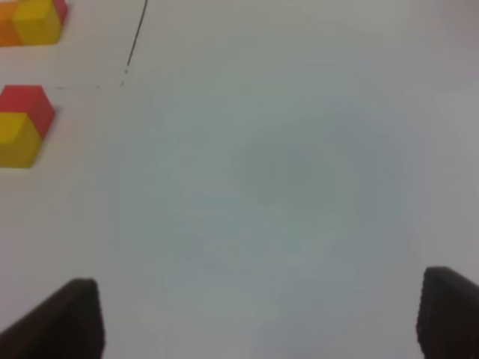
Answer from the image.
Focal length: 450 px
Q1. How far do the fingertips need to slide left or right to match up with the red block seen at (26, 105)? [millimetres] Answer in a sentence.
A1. Laterally, the red block seen at (26, 105) lies away from the gripper tips by 220 mm left.

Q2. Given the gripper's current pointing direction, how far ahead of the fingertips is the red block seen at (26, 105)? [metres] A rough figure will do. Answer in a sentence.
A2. For the fingertips to be even with the red block seen at (26, 105), the arm must advance 0.36 m.

